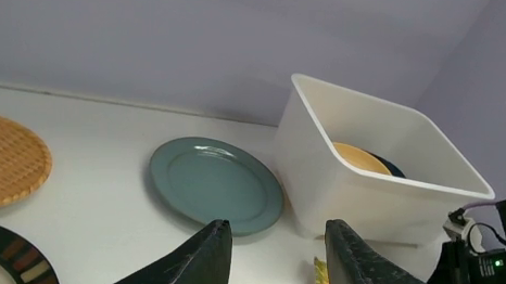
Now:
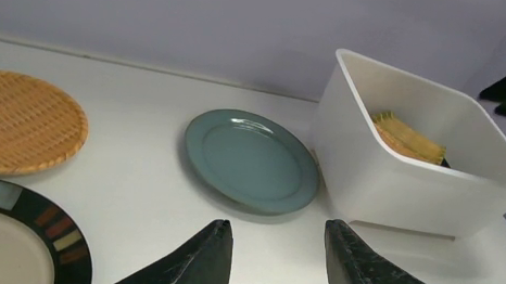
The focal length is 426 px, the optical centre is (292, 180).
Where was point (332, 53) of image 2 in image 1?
[288, 79]
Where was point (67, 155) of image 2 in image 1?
[32, 189]
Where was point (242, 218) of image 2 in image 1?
hidden
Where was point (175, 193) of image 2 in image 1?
[142, 220]
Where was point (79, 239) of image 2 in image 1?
[48, 269]
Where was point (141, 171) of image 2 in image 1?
[107, 201]
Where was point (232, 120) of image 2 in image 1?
[196, 148]
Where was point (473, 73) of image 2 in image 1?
[423, 91]
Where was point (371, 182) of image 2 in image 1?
[333, 197]
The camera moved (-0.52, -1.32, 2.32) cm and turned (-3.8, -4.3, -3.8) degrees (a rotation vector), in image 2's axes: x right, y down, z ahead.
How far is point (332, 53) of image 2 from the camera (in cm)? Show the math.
Match in image 1: (288, 79)
Lens distortion: small
Without the rotation = (288, 79) rotated by (3.8, 4.3, 3.8) degrees = (328, 49)
Shift in x = 328 - 332 = -4 px, too small to triangulate
Depth by eye ≈ 85.1 cm
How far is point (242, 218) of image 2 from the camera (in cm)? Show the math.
Match in image 1: hidden, so can't triangulate
Depth by eye ≈ 57.8 cm
